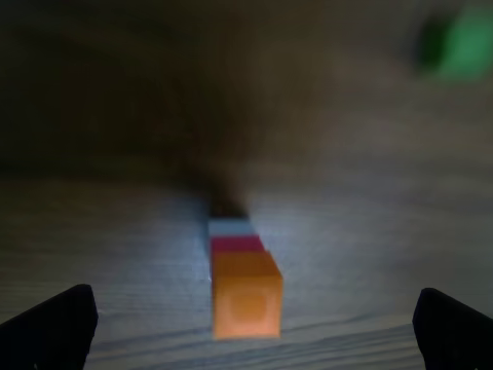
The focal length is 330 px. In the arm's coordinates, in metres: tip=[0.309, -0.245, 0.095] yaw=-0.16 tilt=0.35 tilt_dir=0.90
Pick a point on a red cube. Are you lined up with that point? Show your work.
Red cube: pixel (236, 245)
Where the gripper would land: (226, 222)
Error right in the picture ≈ 0.003 m
Error up in the picture ≈ -0.006 m
Picture right, in the arm's axes = (cos(yaw), sin(yaw)) = (cos(-0.16), sin(-0.16)) = (0.987, -0.159)
Picture up, in the arm's axes = (-sin(yaw), cos(yaw)) = (0.159, 0.987)
Move = error right × picture right + error up × picture up = 0.003 × (0.987, -0.159) + (-0.006) × (0.159, 0.987) = (0.002, -0.006) m
Target = tip + move = (0.309, -0.245) + (0.002, -0.006) = (0.311, -0.251) m
Length of the move = √(0.002² + (-0.006)²) = 0.006 m
Lined up (within 0.02 m)? 0.006 < 0.02, so yes
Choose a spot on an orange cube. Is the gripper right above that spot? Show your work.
Orange cube: pixel (244, 296)
Where the gripper would land: (226, 222)
Error right in the picture ≈ 0.002 m
Error up in the picture ≈ -0.013 m
Picture right, in the arm's axes = (cos(yaw), sin(yaw)) = (cos(-0.16), sin(-0.16)) = (0.987, -0.159)
Picture up, in the arm's axes = (-sin(yaw), cos(yaw)) = (0.159, 0.987)
Move = error right × picture right + error up × picture up = 0.002 × (0.987, -0.159) + (-0.013) × (0.159, 0.987) = (0.000, -0.013) m
Target = tip + move = (0.309, -0.245) + (0.000, -0.013) = (0.309, -0.258) m
Length of the move = √(0.000² + (-0.013)²) = 0.013 m
Lined up (within 0.02 m)? 0.013 < 0.02, so yes
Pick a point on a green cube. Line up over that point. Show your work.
Green cube: pixel (463, 41)
Where the gripper would land: (226, 222)
Error right in the picture ≈ 0.126 m
Error up in the picture ≈ 0.103 m
Picture right, in the arm's axes = (cos(yaw), sin(yaw)) = (cos(-0.16), sin(-0.16)) = (0.987, -0.159)
Picture up, in the arm's axes = (-sin(yaw), cos(yaw)) = (0.159, 0.987)
Move = error right × picture right + error up × picture up = 0.126 × (0.987, -0.159) + 0.103 × (0.159, 0.987) = (0.141, 0.082) m
Target = tip + move = (0.309, -0.245) + (0.141, 0.082) = (0.450, -0.163) m
Length of the move = √(0.141² + 0.082²) = 0.163 m
Lined up before the move (within 0.02 m)? 0.163 ≥ 0.02, so no
